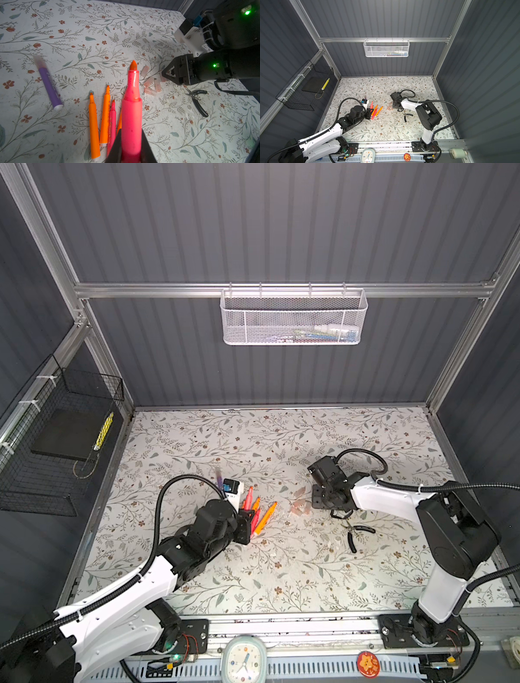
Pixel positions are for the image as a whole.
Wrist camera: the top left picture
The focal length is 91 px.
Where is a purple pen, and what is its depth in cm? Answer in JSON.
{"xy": [48, 84], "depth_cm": 18.8}
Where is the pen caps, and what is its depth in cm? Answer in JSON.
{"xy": [149, 81], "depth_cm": 27.8}
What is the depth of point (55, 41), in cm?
24.8
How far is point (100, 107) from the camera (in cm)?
20.9
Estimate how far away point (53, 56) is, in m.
0.230
